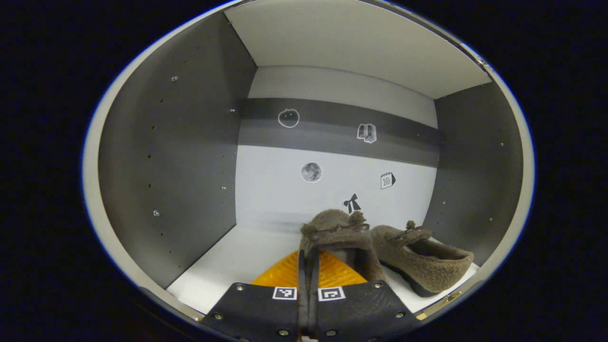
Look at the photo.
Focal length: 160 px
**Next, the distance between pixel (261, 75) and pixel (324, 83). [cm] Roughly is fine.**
15 centimeters

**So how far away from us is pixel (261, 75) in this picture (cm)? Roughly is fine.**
28 centimeters

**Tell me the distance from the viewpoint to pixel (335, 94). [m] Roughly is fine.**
0.30 meters

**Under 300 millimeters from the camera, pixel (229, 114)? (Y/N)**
Y

